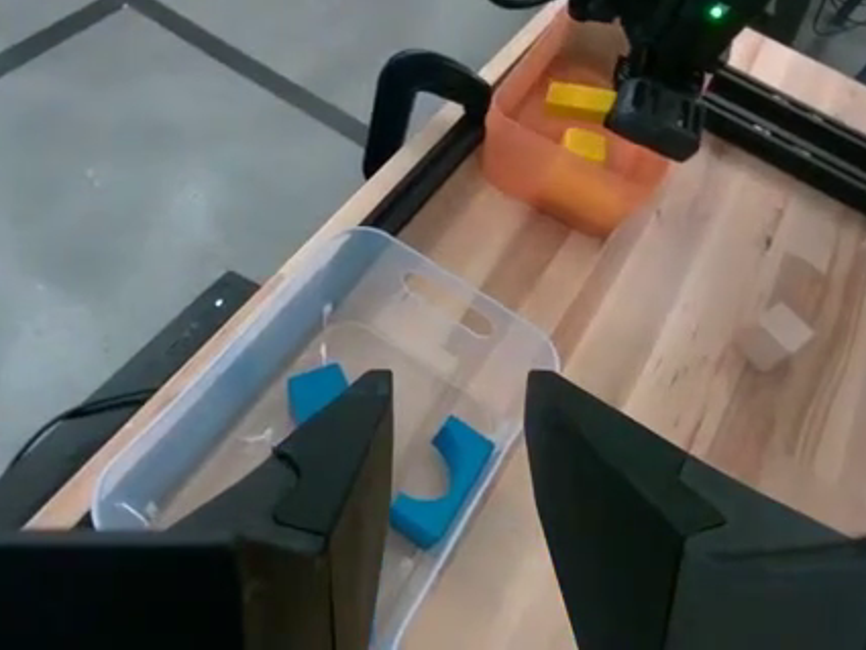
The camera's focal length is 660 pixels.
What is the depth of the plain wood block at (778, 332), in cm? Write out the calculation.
Actual size ≈ 4.3 cm
Edges: (748, 360), (798, 316)
Size in pixels = √((798 − 748)² + (360 − 316)²) = 67 px
Depth = focal length × actual size / size in pixels = 660 × 4.3 / 67 = 42.4 cm
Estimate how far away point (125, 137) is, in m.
1.618
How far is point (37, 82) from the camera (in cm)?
167.4
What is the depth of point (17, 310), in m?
1.324
